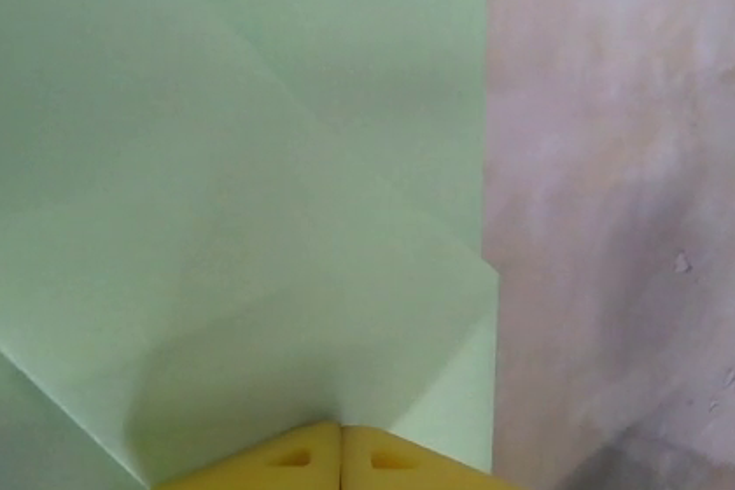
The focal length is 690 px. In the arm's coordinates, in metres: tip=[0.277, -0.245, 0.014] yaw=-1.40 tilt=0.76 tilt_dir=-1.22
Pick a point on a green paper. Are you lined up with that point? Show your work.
Green paper: at (18, 93)
Going straight down, the gripper lands at: (333, 454)
Offset right in the image ~ -0.035 m
Offset up in the image ~ 0.054 m
Image right, in the arm's axes = (cos(yaw), sin(yaw)) = (cos(-1.40), sin(-1.40)) = (0.170, -0.985)
Image up, in the arm's axes = (-sin(yaw), cos(yaw)) = (0.985, 0.170)
Move = offset right * image right + offset up * image up = -0.035 * (0.170, -0.985) + 0.054 * (0.985, 0.170) = (0.047, 0.044) m
Goal = tip + move = (0.277, -0.245) + (0.047, 0.044) = (0.324, -0.201) m
Distance to move = sqrt(0.047**2 + 0.044**2) = 0.064 m
Lined up (within 0.02 m)? 0.064 >= 0.02, so no
